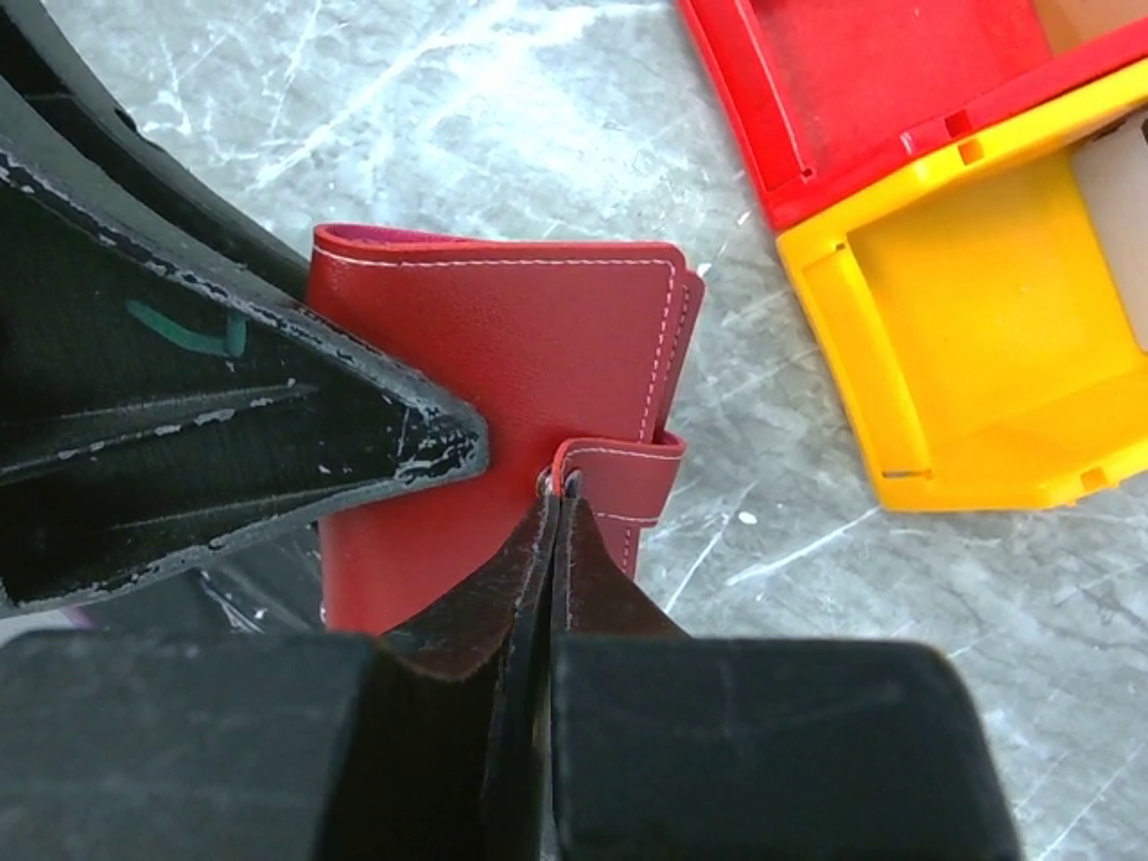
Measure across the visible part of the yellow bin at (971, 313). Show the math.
Real size: about 12.1 cm
Edges: (957, 141), (1098, 489)
Size in pixels = sqrt((1098 - 957)^2 + (489 - 141)^2) = 375 px
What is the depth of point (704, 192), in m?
0.309
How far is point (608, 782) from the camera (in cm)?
2.9
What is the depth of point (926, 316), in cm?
29.9
